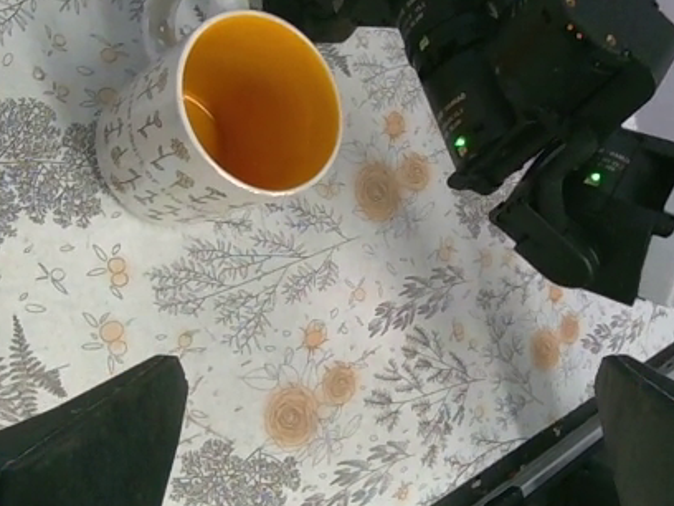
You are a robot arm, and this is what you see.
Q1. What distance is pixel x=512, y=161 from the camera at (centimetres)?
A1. The depth is 34.4 cm.

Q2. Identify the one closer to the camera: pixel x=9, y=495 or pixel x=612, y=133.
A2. Pixel x=9, y=495 is closer.

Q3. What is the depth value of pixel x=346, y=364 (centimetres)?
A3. The camera is 49.0 cm from pixel x=346, y=364.

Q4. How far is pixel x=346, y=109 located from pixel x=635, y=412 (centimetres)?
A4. Approximately 41.5 cm.

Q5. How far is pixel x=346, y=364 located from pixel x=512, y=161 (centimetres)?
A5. That's roughly 20.6 cm.

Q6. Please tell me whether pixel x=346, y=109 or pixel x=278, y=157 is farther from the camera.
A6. Pixel x=346, y=109 is deeper.

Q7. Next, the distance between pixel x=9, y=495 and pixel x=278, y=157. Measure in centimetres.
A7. Roughly 31.3 cm.

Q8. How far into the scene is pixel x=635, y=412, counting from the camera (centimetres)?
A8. Maybe 12.1 cm.

